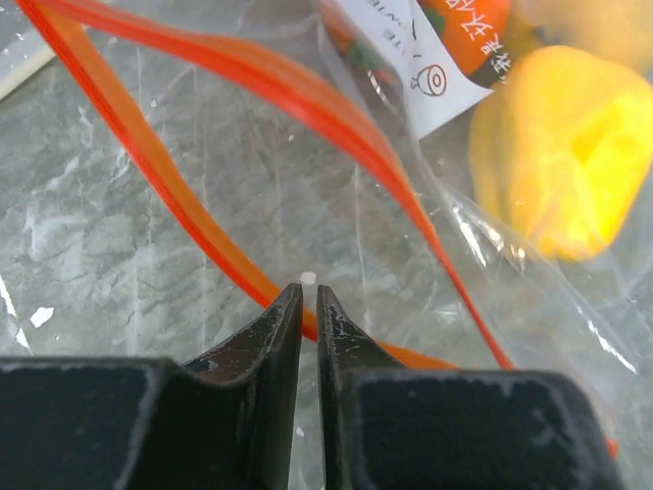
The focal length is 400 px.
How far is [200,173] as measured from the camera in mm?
186

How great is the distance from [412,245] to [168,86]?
0.143m

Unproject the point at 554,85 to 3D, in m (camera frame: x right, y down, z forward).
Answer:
(0.096, -0.068, 0.165)

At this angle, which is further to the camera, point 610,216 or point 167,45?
point 167,45

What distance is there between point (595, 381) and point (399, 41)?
0.203 metres

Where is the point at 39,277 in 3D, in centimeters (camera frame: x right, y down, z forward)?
(-11.8, 1.2, 16.3)

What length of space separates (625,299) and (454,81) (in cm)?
16.7

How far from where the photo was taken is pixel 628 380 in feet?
0.720

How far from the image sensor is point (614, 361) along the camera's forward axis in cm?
22.0

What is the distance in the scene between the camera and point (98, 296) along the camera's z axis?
16.7cm

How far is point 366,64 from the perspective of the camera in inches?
7.90

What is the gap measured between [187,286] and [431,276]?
0.118 m

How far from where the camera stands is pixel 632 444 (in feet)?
0.697

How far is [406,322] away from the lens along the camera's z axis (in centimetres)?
19.6

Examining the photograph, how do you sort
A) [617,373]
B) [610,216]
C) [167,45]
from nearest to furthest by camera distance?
[610,216], [167,45], [617,373]

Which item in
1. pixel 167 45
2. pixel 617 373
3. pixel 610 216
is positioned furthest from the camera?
pixel 617 373

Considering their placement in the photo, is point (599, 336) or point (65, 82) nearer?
point (65, 82)

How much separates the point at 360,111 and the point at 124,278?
0.139m

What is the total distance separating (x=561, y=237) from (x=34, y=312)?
0.716 feet

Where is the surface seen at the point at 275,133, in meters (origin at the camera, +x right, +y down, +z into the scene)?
(-0.025, -0.057, 0.198)

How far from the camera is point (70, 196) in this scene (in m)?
0.171

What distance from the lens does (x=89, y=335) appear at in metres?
0.163
